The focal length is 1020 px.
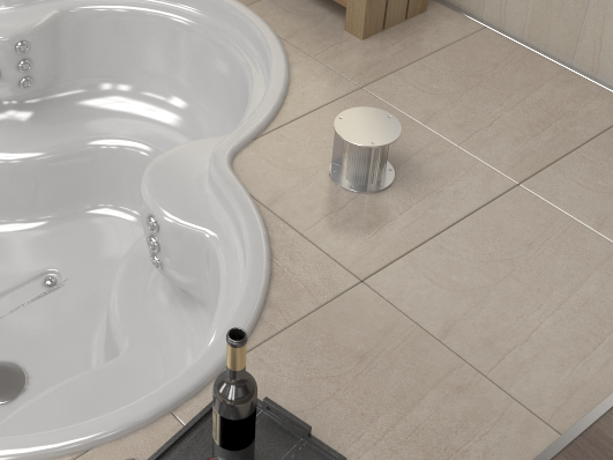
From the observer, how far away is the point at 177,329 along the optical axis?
2457mm

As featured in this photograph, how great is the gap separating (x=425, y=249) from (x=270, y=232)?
33cm

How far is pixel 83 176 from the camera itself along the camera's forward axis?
308 centimetres

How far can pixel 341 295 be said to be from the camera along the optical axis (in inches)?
80.6

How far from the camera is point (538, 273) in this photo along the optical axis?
214cm

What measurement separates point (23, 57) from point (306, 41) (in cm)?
81

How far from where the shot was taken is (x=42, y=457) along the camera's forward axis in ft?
5.58

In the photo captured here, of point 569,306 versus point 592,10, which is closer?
point 569,306

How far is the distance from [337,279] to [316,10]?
1.09 m

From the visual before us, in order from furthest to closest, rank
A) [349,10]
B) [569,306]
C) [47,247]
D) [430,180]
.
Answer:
[47,247], [349,10], [430,180], [569,306]

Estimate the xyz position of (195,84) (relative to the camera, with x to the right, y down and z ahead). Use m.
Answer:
(-0.33, -0.43, 3.04)

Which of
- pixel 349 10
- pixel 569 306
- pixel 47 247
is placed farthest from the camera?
pixel 47 247

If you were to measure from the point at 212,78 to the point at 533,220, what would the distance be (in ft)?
3.68

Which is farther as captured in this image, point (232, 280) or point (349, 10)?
point (349, 10)

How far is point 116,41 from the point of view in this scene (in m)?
3.03

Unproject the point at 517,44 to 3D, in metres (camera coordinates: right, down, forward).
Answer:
(0.57, -0.50, 2.82)

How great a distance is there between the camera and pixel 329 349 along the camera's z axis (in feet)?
6.36

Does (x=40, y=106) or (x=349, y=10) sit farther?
(x=40, y=106)

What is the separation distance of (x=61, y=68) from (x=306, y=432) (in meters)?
1.70

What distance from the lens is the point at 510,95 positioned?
8.62ft

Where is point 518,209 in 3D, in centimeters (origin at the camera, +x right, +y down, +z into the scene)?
(46, -5, 228)

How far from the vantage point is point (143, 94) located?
10.2ft

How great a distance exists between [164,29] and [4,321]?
0.96m
